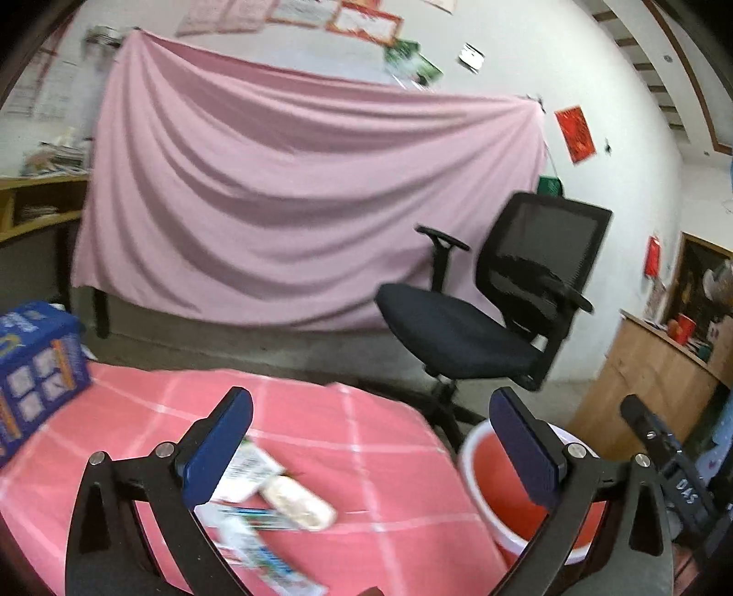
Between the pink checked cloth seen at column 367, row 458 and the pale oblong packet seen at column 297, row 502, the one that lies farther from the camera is the pink checked cloth.
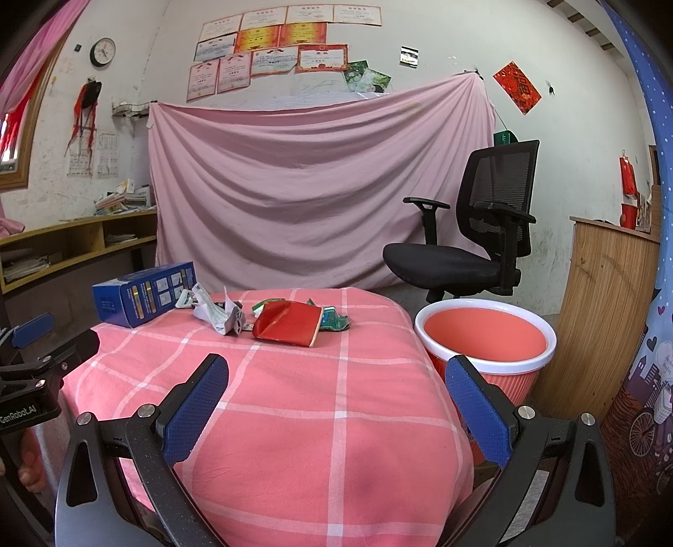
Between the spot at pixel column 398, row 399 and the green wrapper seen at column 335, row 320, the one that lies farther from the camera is the green wrapper seen at column 335, row 320.
